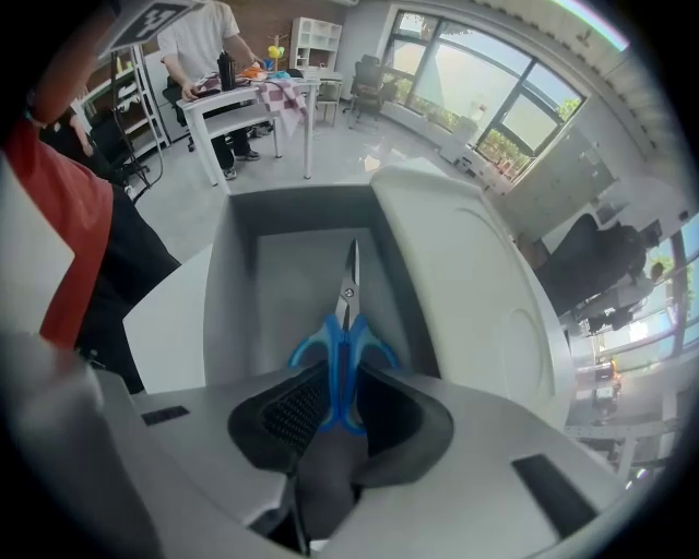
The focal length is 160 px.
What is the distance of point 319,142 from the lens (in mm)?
1662

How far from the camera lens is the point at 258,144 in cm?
147.6

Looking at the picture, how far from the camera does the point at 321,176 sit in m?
1.404

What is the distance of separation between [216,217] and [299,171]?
2.786 ft

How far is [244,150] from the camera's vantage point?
1.236 metres

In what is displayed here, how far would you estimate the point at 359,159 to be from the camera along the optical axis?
1.643 m

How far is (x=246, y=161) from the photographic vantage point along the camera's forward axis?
132.7 cm

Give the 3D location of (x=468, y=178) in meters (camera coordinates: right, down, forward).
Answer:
(2.202, -1.866, 2.272)

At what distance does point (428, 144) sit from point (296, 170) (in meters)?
2.816

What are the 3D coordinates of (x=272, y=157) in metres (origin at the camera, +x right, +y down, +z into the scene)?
(-0.756, -1.301, 1.401)

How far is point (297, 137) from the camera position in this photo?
163.5 centimetres

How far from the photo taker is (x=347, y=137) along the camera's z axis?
6.044ft

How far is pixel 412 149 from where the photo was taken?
2128 mm

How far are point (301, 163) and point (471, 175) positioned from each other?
3.045 meters

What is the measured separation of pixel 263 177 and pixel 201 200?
1.955ft

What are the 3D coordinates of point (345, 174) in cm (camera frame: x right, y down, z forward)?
(0.5, -108.8, 148.6)
